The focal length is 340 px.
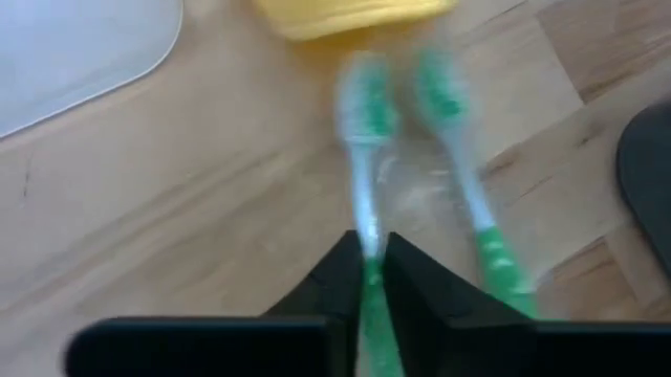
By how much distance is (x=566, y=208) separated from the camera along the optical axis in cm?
12.0

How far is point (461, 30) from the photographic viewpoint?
0.119 metres

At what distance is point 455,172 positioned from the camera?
4.63 inches

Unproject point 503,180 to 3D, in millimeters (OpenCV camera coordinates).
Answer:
(58, -4, 119)

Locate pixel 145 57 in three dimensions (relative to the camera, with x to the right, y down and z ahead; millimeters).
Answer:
(-62, -43, 108)

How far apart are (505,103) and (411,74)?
35 millimetres

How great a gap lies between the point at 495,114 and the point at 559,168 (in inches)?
1.19

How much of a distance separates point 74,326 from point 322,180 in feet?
0.299

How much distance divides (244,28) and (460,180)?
0.090m

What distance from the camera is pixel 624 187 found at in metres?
0.121

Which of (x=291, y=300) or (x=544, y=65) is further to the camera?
(x=544, y=65)

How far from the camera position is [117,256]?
10.8 cm

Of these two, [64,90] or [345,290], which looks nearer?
[345,290]

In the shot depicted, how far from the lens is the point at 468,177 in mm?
118

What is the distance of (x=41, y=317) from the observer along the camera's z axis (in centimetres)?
10.5

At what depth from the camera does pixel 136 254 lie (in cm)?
10.8

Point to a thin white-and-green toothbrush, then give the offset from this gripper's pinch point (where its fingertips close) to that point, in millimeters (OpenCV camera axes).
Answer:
(364, 169), offset (-1, -27, 5)
